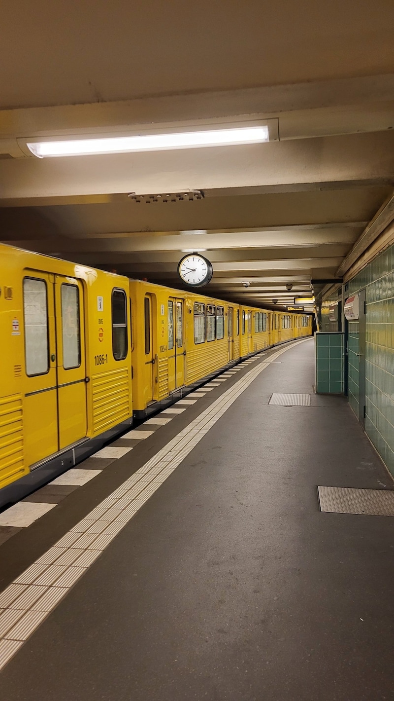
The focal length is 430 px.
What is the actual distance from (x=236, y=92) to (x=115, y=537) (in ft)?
10.4

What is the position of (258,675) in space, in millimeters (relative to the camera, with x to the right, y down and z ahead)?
(290, 1538, 2061)

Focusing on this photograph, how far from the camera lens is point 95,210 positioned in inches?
216

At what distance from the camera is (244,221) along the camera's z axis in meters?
5.41

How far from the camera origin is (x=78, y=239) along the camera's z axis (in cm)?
668

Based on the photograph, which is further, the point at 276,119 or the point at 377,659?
the point at 276,119

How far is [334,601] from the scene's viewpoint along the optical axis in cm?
259

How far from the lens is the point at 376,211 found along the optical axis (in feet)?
16.2

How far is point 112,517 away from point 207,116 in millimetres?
3143

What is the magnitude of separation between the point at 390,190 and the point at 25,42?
11.5 ft

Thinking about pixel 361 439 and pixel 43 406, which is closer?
pixel 43 406

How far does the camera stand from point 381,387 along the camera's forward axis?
193 inches

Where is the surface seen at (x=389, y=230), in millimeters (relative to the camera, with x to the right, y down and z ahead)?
(1890, -1181, 4273)

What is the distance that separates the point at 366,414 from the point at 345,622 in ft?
13.7

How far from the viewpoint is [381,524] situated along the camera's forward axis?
354 cm

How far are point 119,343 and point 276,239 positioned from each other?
2.87 m

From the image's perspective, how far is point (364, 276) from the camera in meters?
6.26

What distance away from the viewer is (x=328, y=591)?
2.69 metres

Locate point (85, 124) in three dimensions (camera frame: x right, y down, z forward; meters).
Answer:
(-0.71, -1.44, 2.78)

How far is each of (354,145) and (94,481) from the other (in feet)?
13.2

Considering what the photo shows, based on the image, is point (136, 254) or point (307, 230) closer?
point (307, 230)

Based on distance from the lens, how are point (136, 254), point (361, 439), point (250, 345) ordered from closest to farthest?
point (361, 439) < point (136, 254) < point (250, 345)

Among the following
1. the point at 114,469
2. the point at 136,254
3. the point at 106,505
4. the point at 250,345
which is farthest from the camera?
the point at 250,345
